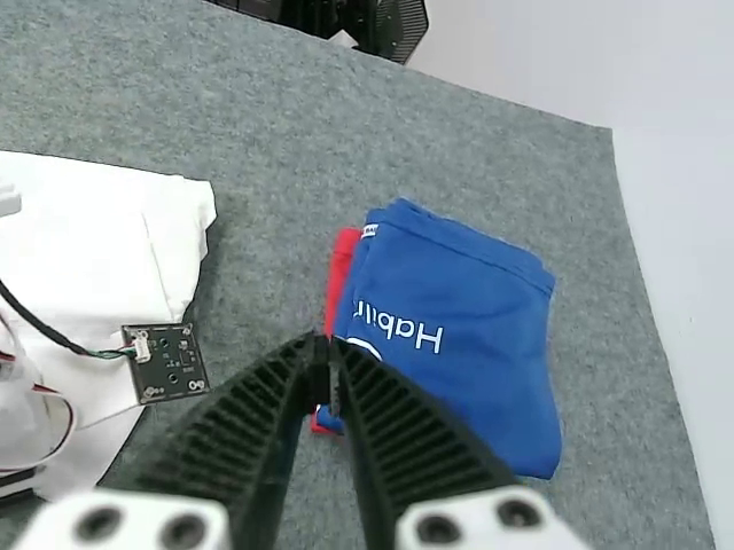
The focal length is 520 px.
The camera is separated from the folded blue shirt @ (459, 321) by 40 cm.
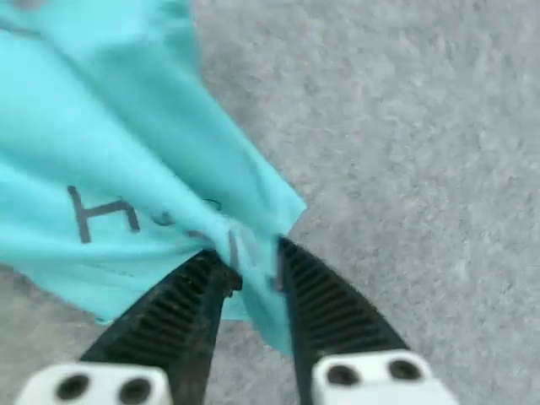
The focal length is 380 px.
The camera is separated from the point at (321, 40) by 19 cm.
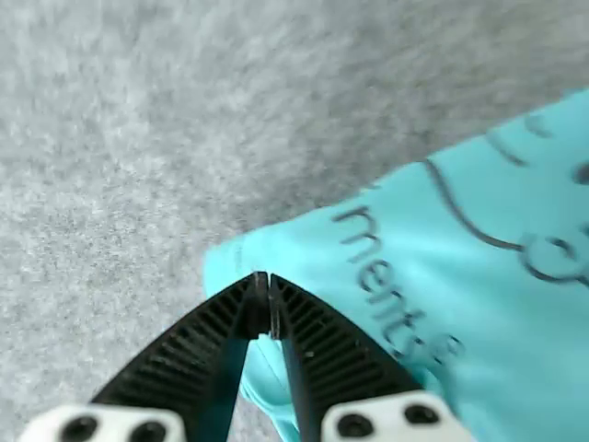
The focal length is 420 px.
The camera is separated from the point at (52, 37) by 18 cm.
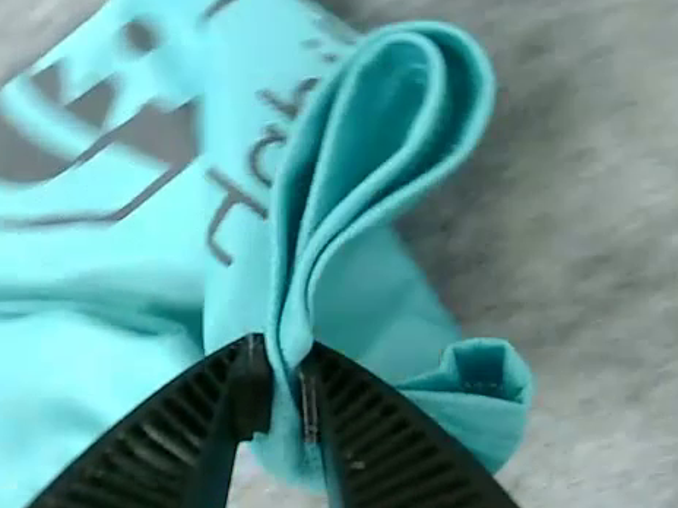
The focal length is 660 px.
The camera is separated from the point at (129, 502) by 9 cm.
